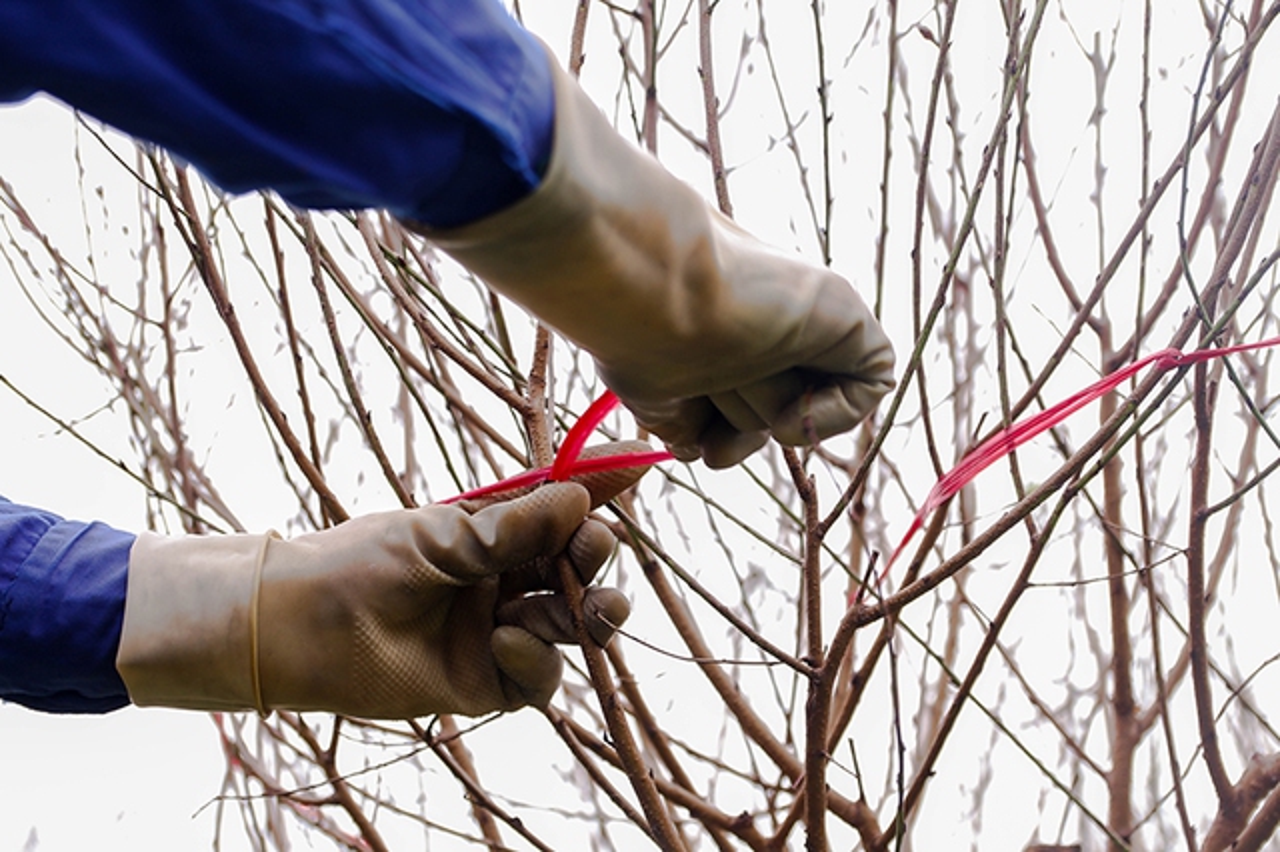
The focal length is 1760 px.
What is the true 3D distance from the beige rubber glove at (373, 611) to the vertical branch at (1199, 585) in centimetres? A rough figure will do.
40
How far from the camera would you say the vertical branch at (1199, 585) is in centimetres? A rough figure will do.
87
